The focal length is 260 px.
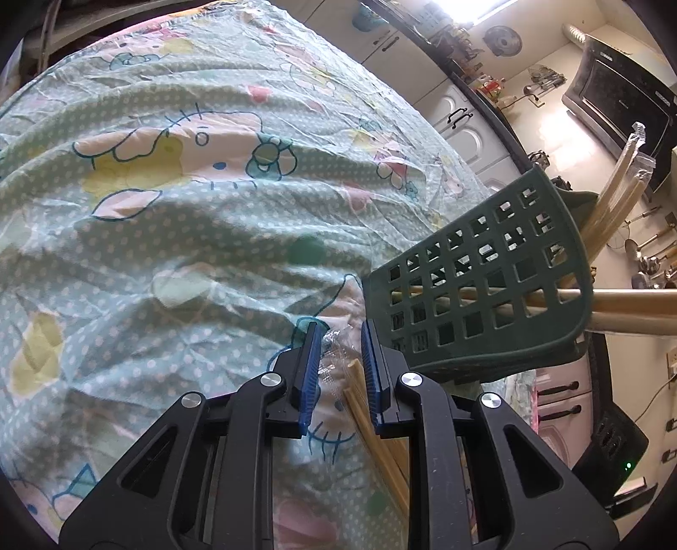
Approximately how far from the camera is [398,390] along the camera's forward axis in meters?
0.076

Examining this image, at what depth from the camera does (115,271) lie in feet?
0.240

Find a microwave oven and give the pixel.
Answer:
(614, 102)

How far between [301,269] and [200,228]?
54 millimetres

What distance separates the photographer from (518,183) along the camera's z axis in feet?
0.298

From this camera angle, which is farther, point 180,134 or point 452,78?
point 452,78

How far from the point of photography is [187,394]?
0.066 meters

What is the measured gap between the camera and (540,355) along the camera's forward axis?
0.219 feet

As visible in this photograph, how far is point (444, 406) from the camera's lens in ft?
0.211

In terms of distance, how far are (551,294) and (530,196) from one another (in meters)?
0.043

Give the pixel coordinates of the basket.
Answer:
[478, 292]

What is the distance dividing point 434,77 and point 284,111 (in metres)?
1.506

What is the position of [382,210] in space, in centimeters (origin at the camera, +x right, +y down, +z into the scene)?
(3.6, -4.8, 20.3)

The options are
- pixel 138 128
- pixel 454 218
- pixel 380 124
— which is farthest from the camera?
pixel 454 218

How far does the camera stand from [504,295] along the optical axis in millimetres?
87

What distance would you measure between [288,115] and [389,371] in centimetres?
18.8

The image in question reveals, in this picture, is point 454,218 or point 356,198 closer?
point 356,198

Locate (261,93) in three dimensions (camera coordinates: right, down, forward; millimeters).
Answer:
(-60, -140, 166)

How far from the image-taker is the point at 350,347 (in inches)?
5.25
